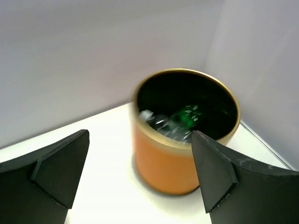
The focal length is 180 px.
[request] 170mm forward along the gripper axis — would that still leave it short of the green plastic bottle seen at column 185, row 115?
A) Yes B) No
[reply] A
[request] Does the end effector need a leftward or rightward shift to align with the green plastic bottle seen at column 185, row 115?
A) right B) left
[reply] A
